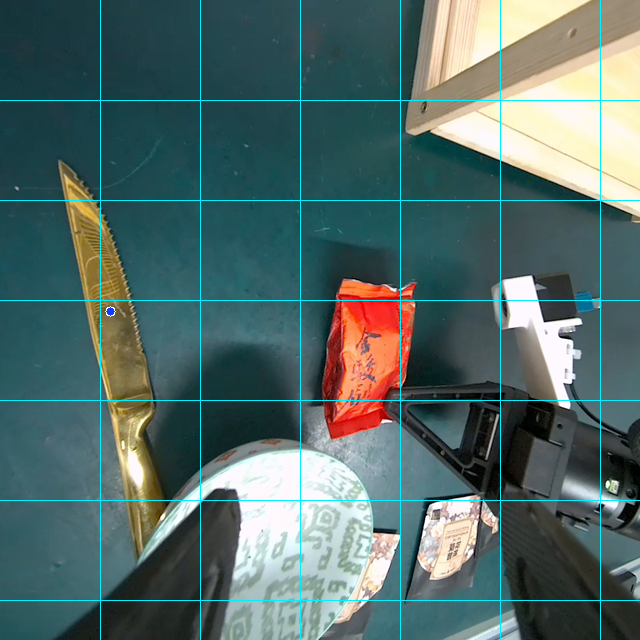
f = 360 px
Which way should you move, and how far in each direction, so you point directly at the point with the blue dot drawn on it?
Slide 12.8 cm to the left and 0.8 cm up.
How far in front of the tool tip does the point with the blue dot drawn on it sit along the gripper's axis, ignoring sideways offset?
9.4 cm more.
